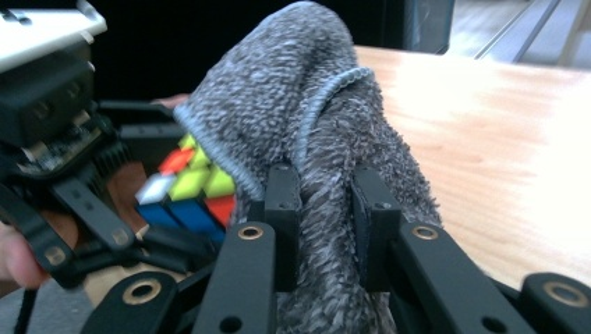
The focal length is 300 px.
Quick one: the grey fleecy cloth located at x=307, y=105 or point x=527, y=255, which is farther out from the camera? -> Point x=527, y=255.
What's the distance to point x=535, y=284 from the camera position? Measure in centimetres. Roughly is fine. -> 6 cm.
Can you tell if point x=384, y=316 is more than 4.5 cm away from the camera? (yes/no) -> Yes.
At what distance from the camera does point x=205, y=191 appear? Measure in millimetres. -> 119 mm.
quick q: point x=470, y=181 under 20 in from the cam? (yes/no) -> Yes.
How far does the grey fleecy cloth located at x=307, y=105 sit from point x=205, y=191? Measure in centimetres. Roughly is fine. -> 5 cm.
